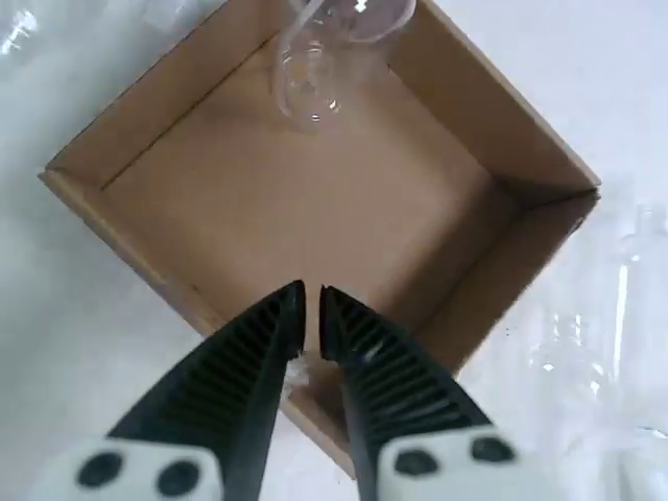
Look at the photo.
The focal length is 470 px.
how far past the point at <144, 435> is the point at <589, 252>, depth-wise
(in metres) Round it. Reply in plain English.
Just about 0.19 m.
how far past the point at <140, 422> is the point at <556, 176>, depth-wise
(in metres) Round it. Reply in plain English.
Just about 0.15 m.
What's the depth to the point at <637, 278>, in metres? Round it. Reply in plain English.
Depth: 0.27 m.
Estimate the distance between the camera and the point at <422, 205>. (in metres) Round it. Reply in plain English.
The camera is 0.26 m from the point at <422, 205>.
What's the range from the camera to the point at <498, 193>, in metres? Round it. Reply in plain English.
The point at <498, 193> sits about 0.27 m away.
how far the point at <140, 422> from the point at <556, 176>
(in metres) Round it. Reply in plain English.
Roughly 0.22 m.
